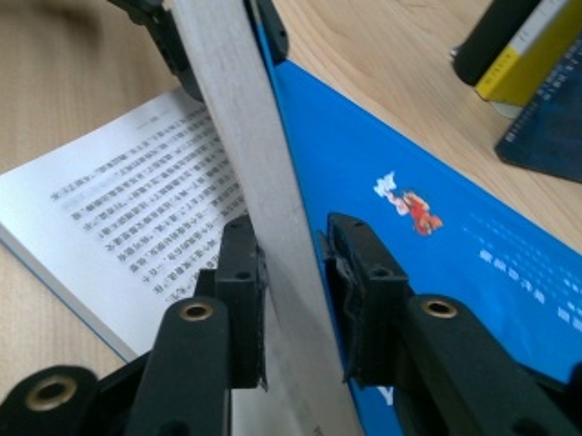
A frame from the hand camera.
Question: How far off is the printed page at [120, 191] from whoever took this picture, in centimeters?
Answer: 16.5 centimeters.

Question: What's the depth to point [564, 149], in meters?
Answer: 0.276 meters.

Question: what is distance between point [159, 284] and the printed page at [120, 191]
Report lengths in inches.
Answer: 1.8 inches.

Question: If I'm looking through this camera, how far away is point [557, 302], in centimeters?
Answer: 21.3 centimeters.

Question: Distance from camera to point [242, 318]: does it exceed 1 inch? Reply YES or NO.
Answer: YES.

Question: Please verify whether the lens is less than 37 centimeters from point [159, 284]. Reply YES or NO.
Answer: YES.

